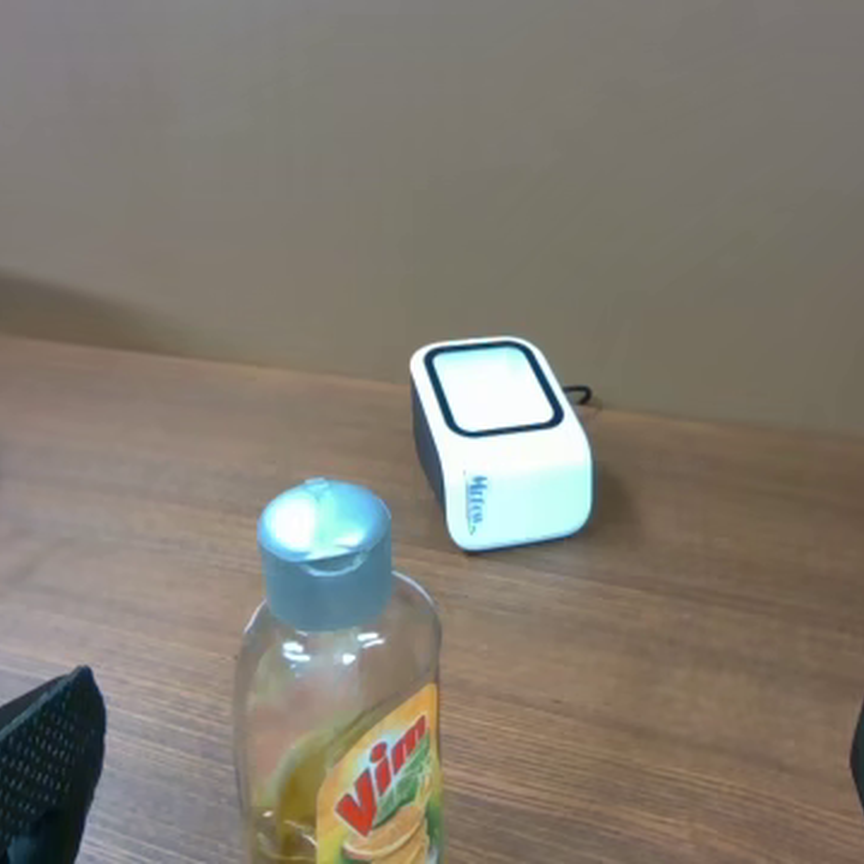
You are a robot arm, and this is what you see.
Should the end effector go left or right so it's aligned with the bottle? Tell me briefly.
Compared with the jaws, the bottle is off to the left.
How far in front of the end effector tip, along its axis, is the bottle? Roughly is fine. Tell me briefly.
The bottle lies ahead of the gripper tips, along the gripper axis, by 7 centimetres.
